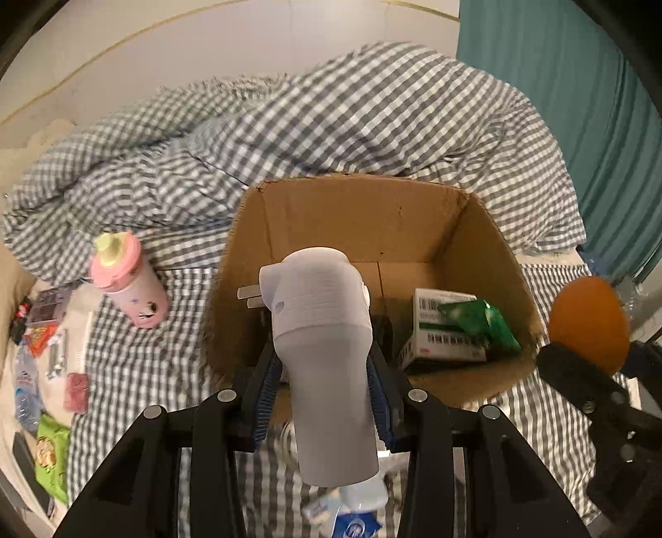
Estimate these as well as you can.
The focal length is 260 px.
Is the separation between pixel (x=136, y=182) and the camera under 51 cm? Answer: Yes.
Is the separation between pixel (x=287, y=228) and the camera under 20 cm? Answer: No.
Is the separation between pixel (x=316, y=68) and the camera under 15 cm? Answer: No.
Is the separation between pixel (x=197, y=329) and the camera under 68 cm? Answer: Yes.
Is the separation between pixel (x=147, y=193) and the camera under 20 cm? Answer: No.
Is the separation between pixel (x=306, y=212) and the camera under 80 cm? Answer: Yes.
